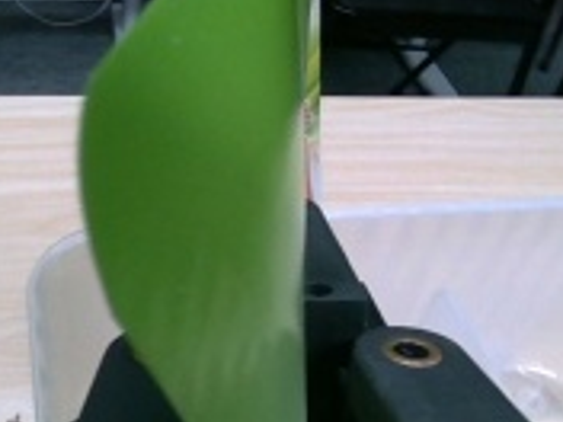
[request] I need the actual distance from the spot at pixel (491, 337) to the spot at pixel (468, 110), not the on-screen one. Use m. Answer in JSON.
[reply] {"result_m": 0.230}
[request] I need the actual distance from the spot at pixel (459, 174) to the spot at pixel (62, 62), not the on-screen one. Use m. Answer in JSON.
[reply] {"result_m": 1.306}
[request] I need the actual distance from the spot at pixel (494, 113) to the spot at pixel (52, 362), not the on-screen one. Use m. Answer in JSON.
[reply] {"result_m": 0.378}
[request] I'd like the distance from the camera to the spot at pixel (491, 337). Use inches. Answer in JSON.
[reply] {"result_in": 11.5}
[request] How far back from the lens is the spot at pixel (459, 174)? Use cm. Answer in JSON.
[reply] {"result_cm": 42.4}
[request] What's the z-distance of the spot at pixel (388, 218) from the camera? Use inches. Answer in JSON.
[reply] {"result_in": 9.1}
